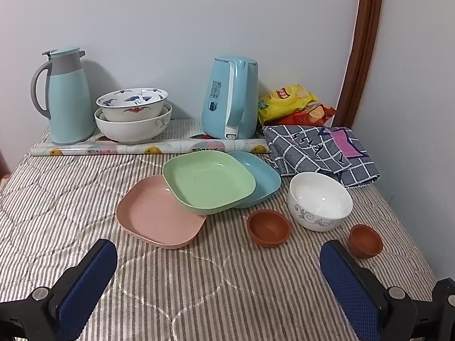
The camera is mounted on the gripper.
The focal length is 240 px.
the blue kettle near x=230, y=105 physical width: 127 millimetres
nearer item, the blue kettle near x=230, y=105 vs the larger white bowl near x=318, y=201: The larger white bowl
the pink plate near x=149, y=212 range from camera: 395 millimetres
